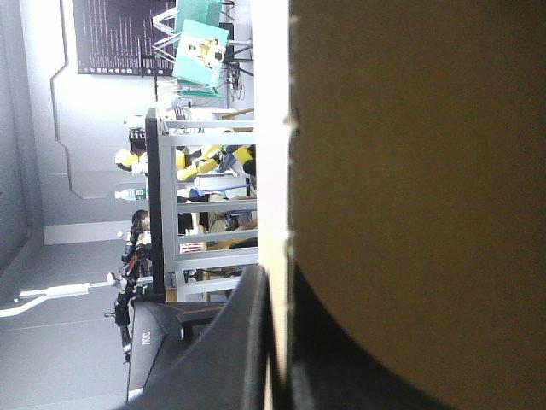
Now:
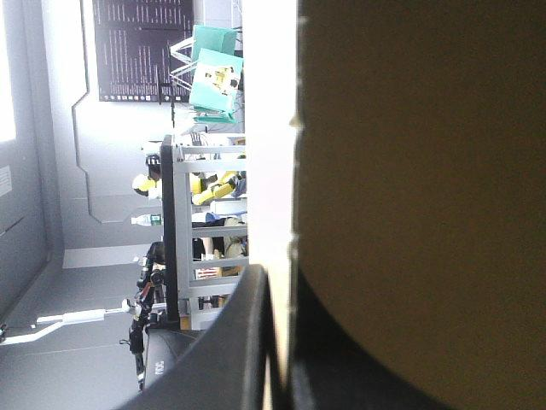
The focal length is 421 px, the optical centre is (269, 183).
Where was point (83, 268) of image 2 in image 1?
[64, 244]
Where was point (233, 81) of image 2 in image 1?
[218, 54]
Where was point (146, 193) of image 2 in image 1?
[129, 168]
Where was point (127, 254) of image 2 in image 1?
[110, 229]
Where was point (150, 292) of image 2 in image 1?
[135, 266]
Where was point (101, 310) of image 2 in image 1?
[85, 284]
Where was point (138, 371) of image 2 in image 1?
[124, 343]
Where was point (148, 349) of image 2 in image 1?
[134, 322]
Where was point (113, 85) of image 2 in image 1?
[93, 58]
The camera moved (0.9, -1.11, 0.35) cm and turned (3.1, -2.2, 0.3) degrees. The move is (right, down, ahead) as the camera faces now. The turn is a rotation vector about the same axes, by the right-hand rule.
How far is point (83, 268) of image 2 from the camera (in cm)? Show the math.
Same point in image 1: (64, 244)
Lens distortion: small
Without the rotation = (64, 244) rotated by (-3.1, 2.2, -0.3) degrees = (82, 267)
Disparity in x = 82 - 83 = -1 px, too small to triangulate
Estimated depth: about 475.9 cm
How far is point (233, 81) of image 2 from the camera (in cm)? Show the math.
Same point in image 1: (218, 54)
Lens distortion: small
Without the rotation = (218, 54) rotated by (-3.1, 2.2, -0.3) degrees = (234, 79)
Disparity in y = 79 - 81 = -2 px, too small to triangulate
Estimated depth: about 282.7 cm
